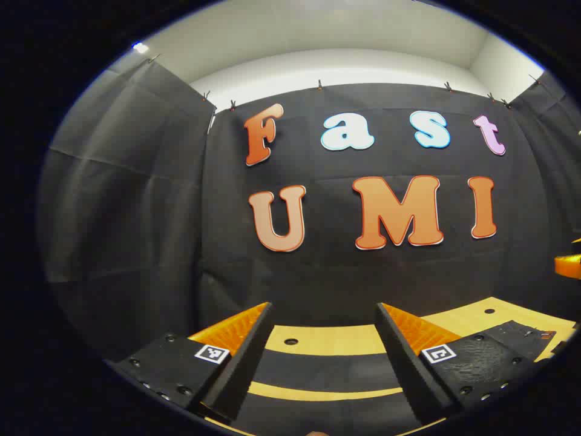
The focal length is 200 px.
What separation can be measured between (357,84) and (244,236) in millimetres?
1177

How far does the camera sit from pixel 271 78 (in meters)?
1.076

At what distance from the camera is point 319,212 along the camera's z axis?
0.837 meters

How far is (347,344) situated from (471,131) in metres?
1.275

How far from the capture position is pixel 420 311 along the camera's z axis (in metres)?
0.630

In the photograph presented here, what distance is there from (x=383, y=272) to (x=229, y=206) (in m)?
0.827

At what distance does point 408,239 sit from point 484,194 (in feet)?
1.524

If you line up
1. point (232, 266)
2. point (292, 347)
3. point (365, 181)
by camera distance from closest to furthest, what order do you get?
point (292, 347) < point (365, 181) < point (232, 266)

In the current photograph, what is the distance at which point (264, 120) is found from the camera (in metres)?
0.993

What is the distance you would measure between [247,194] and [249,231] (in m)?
0.214

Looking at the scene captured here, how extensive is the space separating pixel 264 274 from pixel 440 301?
856mm

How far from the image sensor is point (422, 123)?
683 mm

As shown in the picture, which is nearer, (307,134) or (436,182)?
(436,182)

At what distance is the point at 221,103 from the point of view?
3.618ft

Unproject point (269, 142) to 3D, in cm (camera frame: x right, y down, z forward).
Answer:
(-12.4, -45.2, 96.1)

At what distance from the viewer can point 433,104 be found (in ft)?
2.168

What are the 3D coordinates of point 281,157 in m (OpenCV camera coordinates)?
(-0.055, -0.339, 0.924)

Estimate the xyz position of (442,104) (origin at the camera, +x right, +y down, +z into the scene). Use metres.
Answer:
(0.789, -0.738, 0.638)

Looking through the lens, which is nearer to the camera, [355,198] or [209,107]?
[355,198]

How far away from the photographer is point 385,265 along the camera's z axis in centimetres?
72.0

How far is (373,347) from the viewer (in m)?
0.474

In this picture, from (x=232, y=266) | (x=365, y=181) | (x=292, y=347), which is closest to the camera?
(x=292, y=347)
